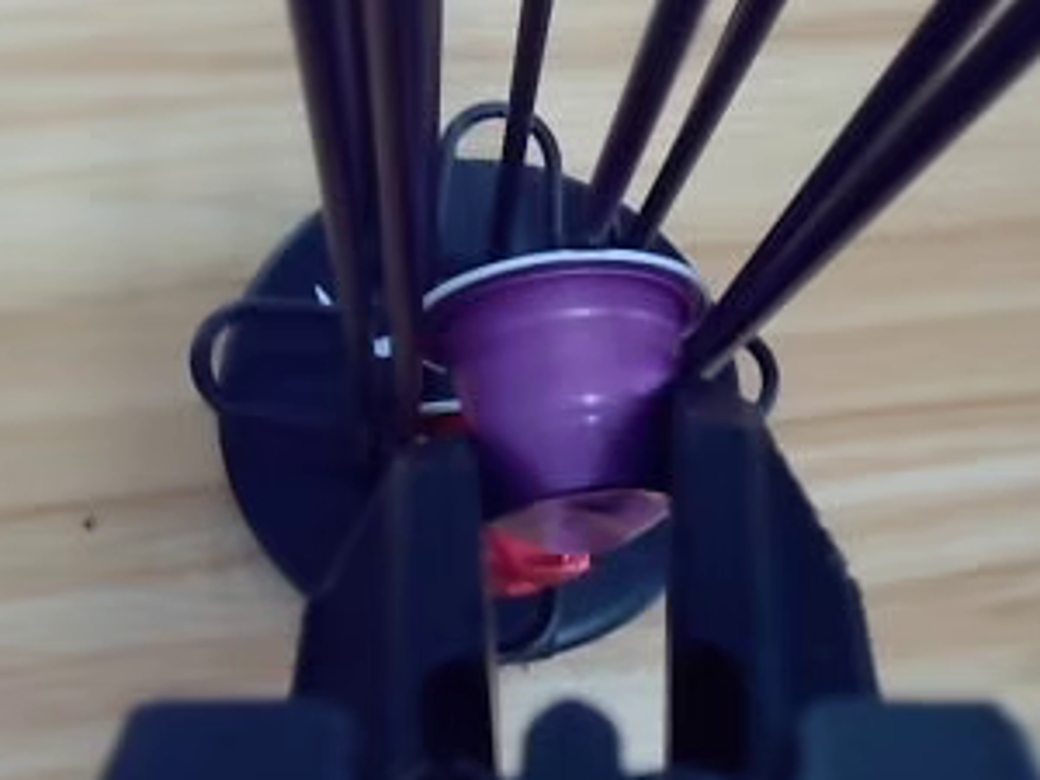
- Does the purple capsule seen at (563, 355) have a width larger than 12 mm?
- yes
- Which of the round black capsule stand seen at (272, 455) and the purple capsule seen at (563, 355) is at the greater distance from the camera? Reply in plain English.
- That's the round black capsule stand.
- In the actual world, the round black capsule stand seen at (272, 455) is how far from the purple capsule seen at (563, 355)? No need to be exact. Reply in plain English.
- Roughly 112 mm.
